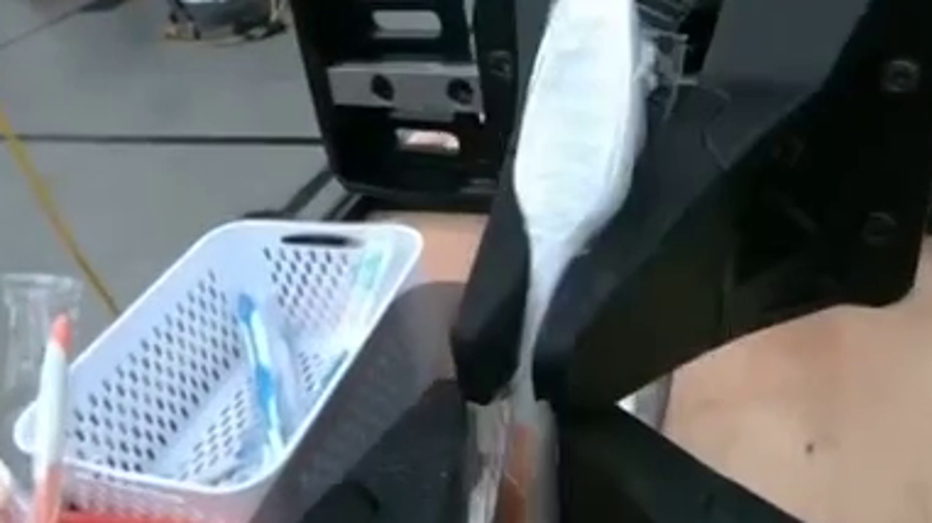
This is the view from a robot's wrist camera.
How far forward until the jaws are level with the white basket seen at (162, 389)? 29.8 centimetres
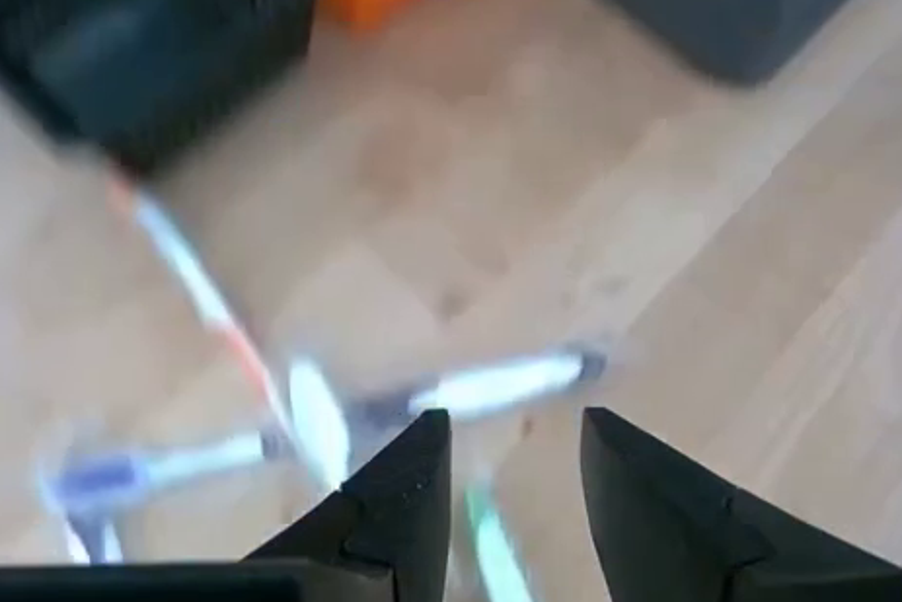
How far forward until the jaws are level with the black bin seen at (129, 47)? 17.8 centimetres
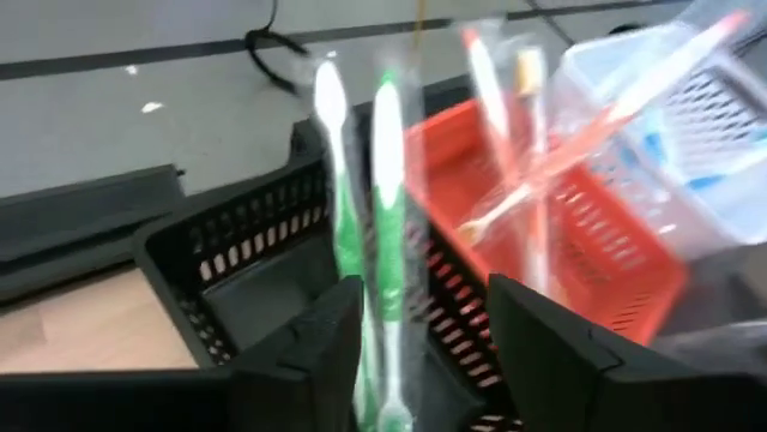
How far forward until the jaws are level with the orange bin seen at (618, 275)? 11.4 centimetres
